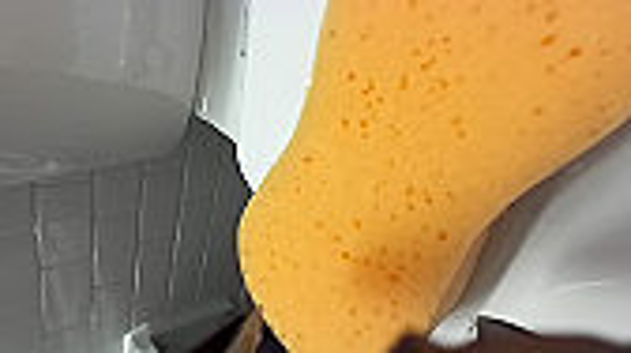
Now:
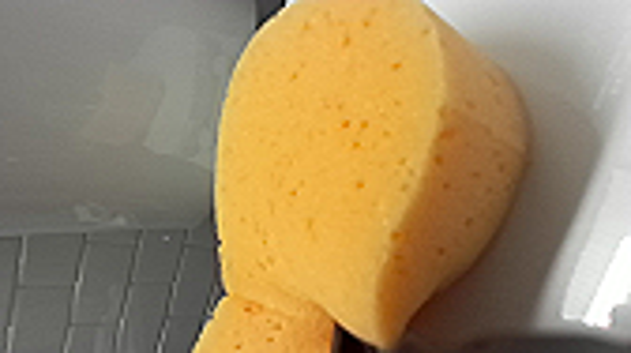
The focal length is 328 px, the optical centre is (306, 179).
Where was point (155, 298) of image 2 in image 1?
[124, 228]
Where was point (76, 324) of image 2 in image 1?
[48, 267]
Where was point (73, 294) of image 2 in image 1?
[36, 240]
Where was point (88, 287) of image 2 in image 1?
[50, 229]
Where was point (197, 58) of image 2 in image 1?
out of view
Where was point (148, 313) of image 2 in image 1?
[120, 243]
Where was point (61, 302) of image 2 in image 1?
[24, 249]
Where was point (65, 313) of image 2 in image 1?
[32, 259]
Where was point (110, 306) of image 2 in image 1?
[79, 243]
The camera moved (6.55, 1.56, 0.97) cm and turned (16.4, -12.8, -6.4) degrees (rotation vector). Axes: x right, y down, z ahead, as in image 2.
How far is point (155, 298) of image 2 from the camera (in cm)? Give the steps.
In image 1: (124, 228)
Lens distortion: small
Without the rotation = (124, 228) rotated by (-16.4, 12.8, 6.4) degrees = (192, 304)
Parallax in x = 192 - 155 = 37 px
Pixels from centre = 192 - 306 = -114 px
Depth = (focal length · move right - pixels from centre · move ahead) / parallax = (328 · 6.55 - (-114) · 0.97) / 37 = (2148.4 - (-110.58)) / 37 = 2258.98 / 37 = 61.1 cm
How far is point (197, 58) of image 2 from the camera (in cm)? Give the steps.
In image 1: out of view, so can't triangulate
Depth ≈ 28.7 cm
